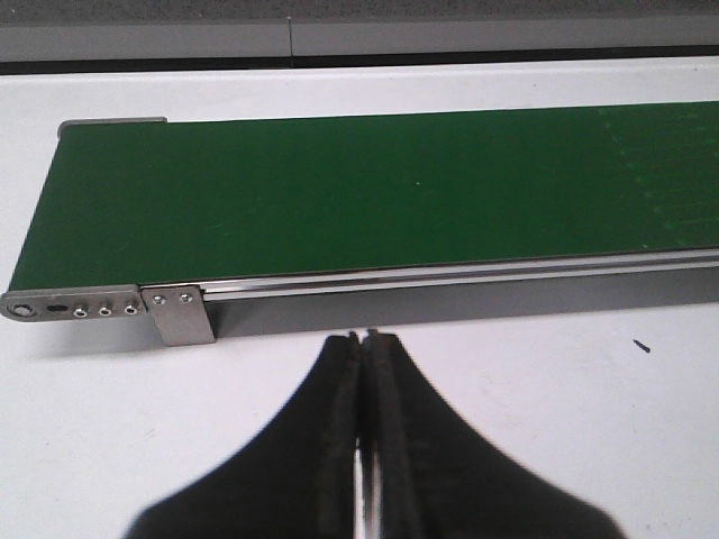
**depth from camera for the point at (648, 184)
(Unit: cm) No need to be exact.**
40 centimetres.

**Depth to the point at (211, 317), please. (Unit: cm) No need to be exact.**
39 centimetres.

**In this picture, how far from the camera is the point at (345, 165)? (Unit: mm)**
401 millimetres.

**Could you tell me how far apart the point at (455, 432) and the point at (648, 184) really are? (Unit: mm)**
382 millimetres.

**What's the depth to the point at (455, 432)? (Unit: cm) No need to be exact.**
8 centimetres.

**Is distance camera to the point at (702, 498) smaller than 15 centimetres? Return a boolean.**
False

